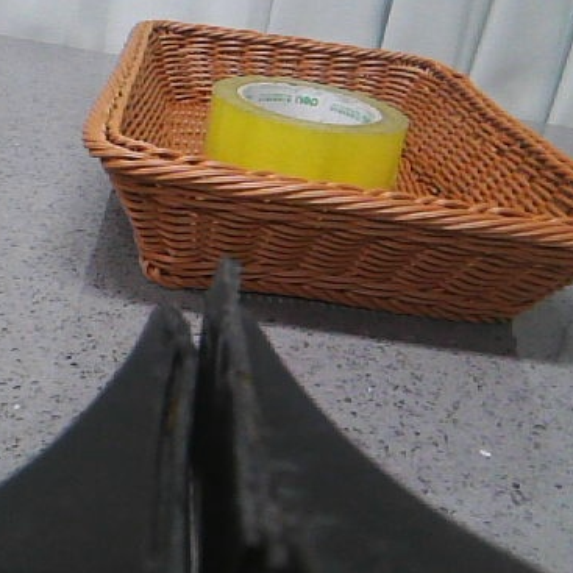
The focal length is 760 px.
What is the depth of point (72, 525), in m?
0.057
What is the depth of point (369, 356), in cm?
31.3
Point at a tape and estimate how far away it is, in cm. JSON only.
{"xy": [286, 125], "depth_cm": 38.5}
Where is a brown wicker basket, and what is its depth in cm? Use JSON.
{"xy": [494, 219], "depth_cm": 29.4}
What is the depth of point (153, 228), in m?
0.318
